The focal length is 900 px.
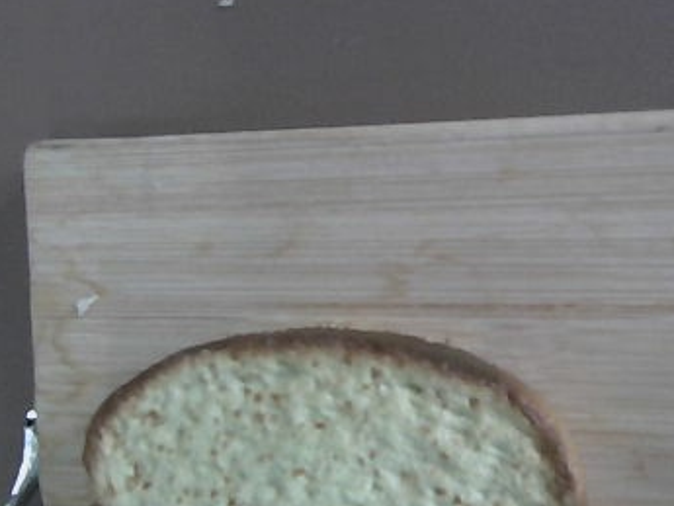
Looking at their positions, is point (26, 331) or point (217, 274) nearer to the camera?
point (217, 274)

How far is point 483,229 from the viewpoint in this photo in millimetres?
185

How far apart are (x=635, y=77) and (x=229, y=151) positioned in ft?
0.296

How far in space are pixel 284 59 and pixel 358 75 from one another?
0.019 metres

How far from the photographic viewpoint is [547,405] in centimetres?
17.0

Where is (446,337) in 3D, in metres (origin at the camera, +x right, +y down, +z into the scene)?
(0.023, 0.018, 0.189)

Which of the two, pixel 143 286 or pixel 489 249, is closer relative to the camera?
pixel 489 249

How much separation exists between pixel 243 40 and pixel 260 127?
0.071 ft

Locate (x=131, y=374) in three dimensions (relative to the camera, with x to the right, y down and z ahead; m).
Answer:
(-0.046, 0.028, 0.212)

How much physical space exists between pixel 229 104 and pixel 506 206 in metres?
0.076

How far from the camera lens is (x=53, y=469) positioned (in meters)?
0.220

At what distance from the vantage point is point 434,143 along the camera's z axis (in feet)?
0.617

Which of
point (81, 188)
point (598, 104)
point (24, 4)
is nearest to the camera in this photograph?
point (598, 104)

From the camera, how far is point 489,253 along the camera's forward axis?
185 millimetres

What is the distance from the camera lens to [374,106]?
0.209m

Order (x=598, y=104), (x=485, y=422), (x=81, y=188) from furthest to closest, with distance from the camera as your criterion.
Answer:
(x=81, y=188) → (x=598, y=104) → (x=485, y=422)

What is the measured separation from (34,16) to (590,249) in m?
0.153

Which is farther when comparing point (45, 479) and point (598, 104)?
point (45, 479)

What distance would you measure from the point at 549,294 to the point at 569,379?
1.8 cm

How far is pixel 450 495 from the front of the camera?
172 mm

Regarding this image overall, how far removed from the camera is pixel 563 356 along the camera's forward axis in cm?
18.0

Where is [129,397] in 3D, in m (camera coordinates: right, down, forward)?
(-0.042, 0.030, 0.191)

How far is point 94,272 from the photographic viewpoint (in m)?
0.214
